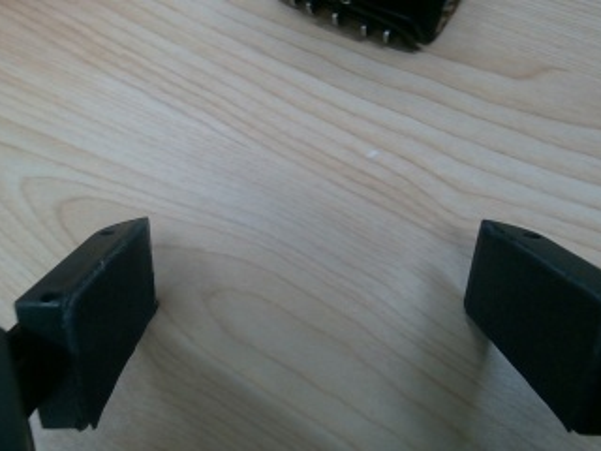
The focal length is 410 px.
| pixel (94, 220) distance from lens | 4.3 inches |
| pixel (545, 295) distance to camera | 2.8 inches |
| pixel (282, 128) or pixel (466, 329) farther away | pixel (282, 128) |
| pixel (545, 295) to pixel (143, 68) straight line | 5.3 inches |
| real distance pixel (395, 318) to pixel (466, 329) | 0.7 inches |
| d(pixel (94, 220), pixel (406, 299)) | 3.4 inches |
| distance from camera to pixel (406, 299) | 4.1 inches |
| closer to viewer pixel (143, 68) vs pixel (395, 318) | pixel (395, 318) |
